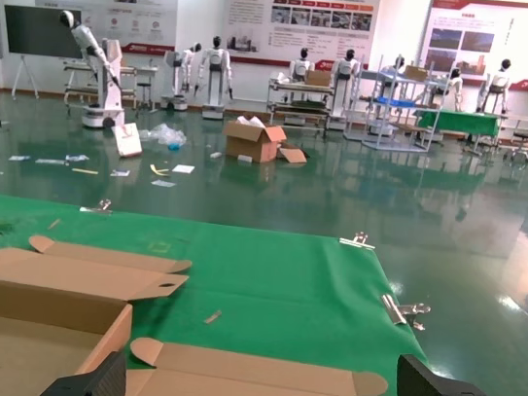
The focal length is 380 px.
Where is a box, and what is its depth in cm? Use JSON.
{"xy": [251, 141], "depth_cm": 452.3}
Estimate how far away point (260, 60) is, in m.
6.217
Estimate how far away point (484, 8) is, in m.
5.374
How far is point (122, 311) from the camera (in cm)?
46.8
